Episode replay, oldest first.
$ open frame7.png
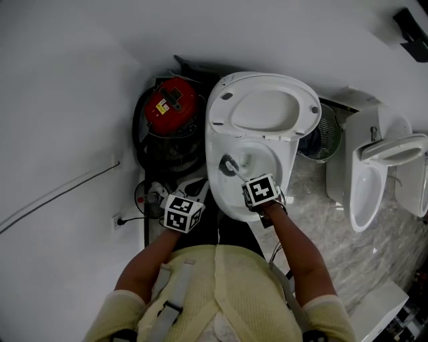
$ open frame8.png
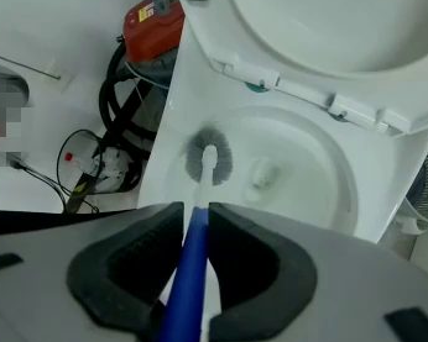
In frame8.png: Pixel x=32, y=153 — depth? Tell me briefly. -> Measured from the camera, pixel x=32, y=153 is 50.7 cm away.
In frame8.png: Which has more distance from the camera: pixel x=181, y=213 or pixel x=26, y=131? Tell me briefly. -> From the camera's viewpoint, the farther of pixel x=26, y=131 and pixel x=181, y=213 is pixel x=26, y=131.
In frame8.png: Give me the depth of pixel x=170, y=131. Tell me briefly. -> Pixel x=170, y=131 has a depth from the camera of 32.1 cm.
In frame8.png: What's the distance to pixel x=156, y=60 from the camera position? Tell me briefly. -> Along the camera's viewing axis, pixel x=156, y=60 is 41.5 cm out.
